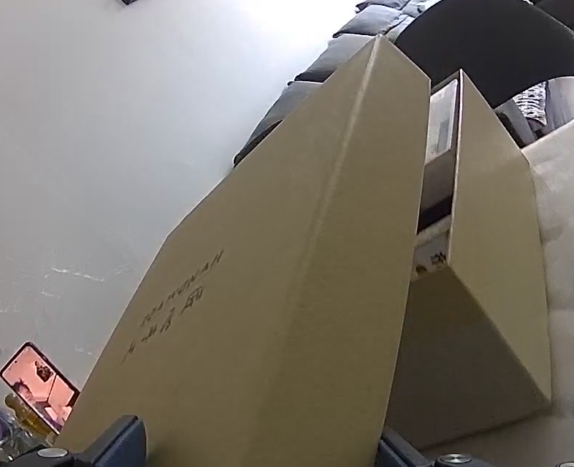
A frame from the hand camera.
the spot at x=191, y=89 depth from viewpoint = 69 inches
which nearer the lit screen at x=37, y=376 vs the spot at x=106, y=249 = The lit screen at x=37, y=376
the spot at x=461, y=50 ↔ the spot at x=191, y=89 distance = 38 inches
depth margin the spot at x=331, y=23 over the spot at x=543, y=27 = 71 inches
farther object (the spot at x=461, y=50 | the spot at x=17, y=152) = The spot at x=17, y=152
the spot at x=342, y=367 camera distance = 5 inches
